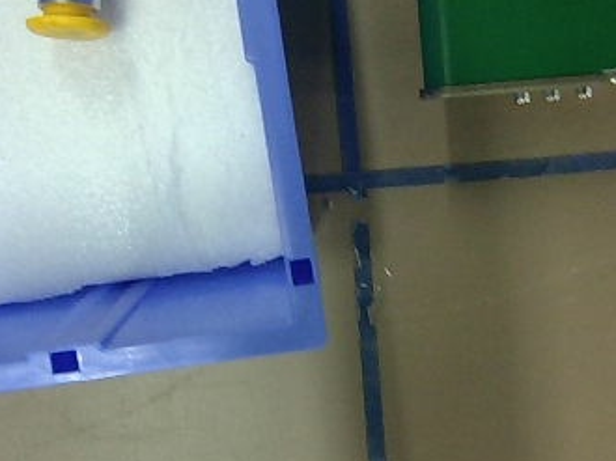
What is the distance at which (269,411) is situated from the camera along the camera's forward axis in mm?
479

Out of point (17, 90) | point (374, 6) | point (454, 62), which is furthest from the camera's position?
point (374, 6)

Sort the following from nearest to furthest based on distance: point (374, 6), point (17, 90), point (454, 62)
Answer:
1. point (454, 62)
2. point (17, 90)
3. point (374, 6)

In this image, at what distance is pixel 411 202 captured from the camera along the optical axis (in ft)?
1.533

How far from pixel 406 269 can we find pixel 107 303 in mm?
162

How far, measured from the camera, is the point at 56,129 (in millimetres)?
424

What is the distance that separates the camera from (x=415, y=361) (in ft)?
1.567

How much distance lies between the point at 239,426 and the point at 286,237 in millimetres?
181

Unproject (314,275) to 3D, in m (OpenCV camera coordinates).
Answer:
(0.003, 0.017, 0.337)

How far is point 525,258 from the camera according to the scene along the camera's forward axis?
47.3cm

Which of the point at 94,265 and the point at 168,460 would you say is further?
the point at 168,460

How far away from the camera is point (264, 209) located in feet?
1.413

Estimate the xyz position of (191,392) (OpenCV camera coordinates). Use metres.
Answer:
(-0.064, 0.089, 0.477)

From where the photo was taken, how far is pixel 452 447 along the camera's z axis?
1.587 ft

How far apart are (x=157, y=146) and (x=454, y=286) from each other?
0.176m

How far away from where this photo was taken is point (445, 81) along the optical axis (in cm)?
38.9

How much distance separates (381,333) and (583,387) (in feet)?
0.380

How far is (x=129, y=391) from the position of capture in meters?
0.476

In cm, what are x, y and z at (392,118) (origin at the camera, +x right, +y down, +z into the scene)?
(4.5, -6.0, 46.2)

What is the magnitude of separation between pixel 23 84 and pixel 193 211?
10.3 cm

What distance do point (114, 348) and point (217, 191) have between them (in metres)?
0.112

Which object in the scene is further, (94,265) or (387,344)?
(387,344)

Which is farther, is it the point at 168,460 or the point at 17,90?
the point at 168,460
